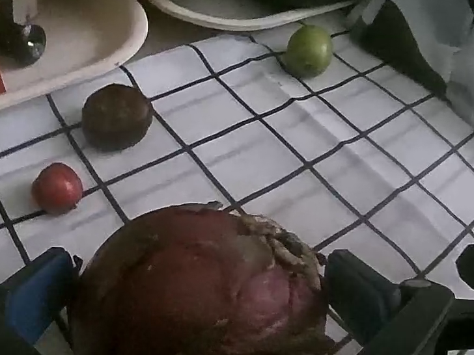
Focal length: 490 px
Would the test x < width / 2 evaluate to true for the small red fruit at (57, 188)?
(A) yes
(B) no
A

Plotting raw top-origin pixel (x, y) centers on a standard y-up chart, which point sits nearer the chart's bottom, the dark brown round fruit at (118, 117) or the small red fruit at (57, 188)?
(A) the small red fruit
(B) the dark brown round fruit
B

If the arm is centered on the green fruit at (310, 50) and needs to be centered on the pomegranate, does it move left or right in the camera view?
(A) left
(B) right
A

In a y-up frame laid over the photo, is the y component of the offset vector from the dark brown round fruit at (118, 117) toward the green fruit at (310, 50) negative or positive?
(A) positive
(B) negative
A

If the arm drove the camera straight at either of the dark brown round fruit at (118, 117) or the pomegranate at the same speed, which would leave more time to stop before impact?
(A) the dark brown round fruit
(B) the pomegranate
A

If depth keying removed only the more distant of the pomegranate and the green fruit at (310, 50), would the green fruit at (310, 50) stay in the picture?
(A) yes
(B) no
B

